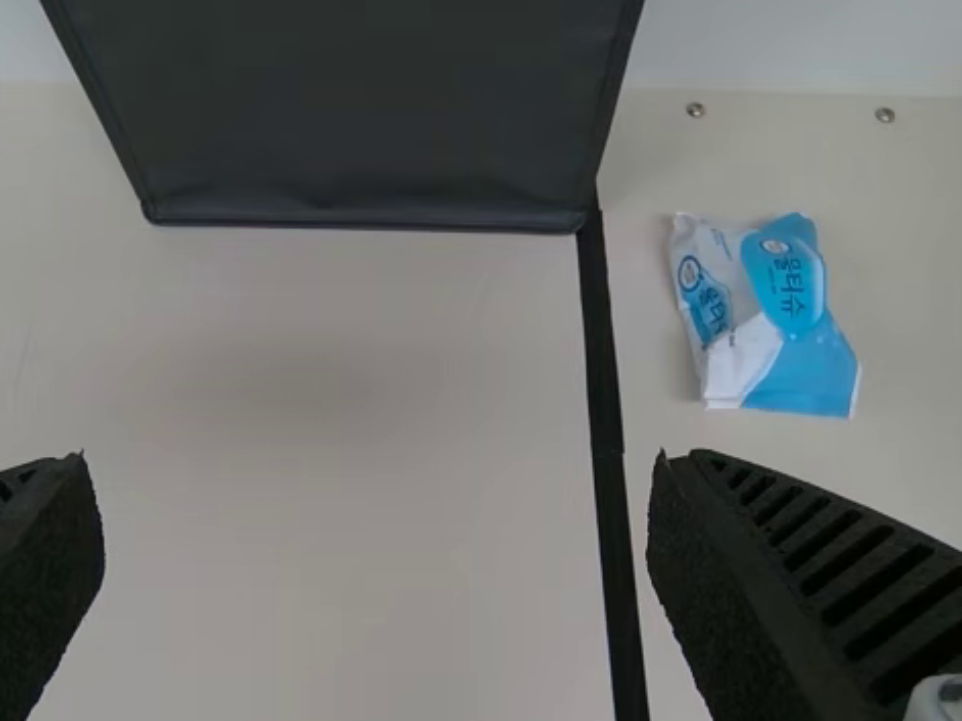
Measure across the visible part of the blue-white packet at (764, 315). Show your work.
Real span ≈ 7.9 cm
Edge pixels: (688, 336), (827, 299)
Span in the image = √((827 − 688)² + (336 − 299)²) = 144 px
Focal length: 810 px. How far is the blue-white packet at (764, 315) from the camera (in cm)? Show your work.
Depth = focal length × real span ÷ span in the image = 810 × 7.9 ÷ 144 = 44.4 cm
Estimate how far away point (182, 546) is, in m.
0.446
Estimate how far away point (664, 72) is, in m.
0.590
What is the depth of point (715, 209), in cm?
55.1
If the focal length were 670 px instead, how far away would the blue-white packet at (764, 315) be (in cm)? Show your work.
Depth = focal length × real span ÷ span in the image = 670 × 7.9 ÷ 144 = 36.8 cm
